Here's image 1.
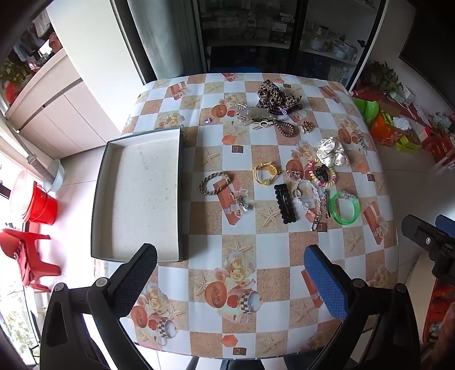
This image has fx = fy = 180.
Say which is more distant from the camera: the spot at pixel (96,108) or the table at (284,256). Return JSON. {"result": "spot at pixel (96,108)"}
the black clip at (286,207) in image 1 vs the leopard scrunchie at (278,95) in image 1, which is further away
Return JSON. {"result": "leopard scrunchie"}
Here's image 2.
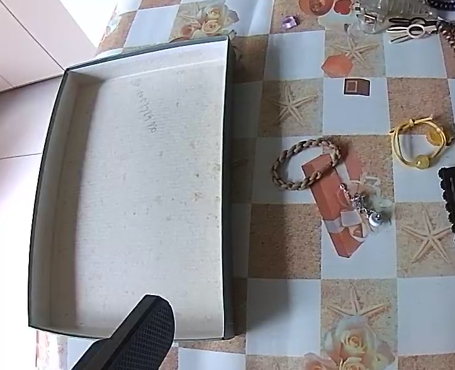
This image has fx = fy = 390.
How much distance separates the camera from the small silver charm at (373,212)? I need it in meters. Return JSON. {"result_m": 0.310}
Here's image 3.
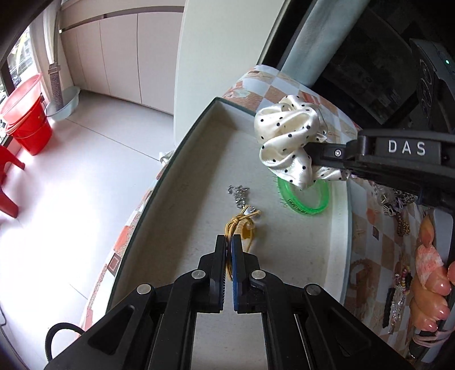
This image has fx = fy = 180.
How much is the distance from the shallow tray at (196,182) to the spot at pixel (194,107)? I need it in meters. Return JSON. {"result_m": 0.547}
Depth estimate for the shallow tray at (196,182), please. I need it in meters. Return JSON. {"result_m": 0.174}
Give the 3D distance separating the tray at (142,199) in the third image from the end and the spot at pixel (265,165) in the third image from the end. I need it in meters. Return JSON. {"result_m": 0.273}
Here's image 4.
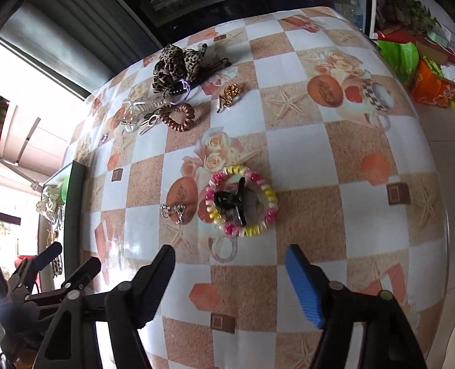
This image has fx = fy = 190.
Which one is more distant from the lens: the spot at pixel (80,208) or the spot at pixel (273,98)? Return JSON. {"result": "spot at pixel (80,208)"}
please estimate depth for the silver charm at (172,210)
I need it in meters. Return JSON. {"result_m": 0.203}
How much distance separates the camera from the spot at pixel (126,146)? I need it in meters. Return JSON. {"result_m": 0.269}
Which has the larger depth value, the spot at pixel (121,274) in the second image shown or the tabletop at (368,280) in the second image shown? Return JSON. {"result": "spot at pixel (121,274) in the second image shown"}
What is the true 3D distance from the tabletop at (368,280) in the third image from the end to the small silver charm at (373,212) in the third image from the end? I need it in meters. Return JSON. {"result_m": 0.058}
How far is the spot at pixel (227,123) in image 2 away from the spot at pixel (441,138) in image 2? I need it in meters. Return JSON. {"result_m": 0.199}
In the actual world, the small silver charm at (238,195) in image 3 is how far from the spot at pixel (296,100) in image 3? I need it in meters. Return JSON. {"result_m": 0.106}
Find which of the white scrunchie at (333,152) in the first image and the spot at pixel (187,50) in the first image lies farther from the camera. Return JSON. {"result": "spot at pixel (187,50) in the first image"}
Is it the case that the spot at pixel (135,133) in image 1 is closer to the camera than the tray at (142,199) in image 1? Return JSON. {"result": false}
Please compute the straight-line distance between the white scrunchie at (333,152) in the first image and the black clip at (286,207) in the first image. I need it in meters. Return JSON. {"result_m": 0.169}
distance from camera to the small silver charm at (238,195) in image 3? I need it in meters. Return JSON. {"result_m": 0.179}
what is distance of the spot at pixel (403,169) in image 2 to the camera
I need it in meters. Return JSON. {"result_m": 0.318}
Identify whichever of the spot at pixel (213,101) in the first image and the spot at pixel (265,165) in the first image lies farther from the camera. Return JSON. {"result": "spot at pixel (213,101) in the first image"}
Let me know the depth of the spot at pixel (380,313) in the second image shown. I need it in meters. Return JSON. {"result_m": 0.285}
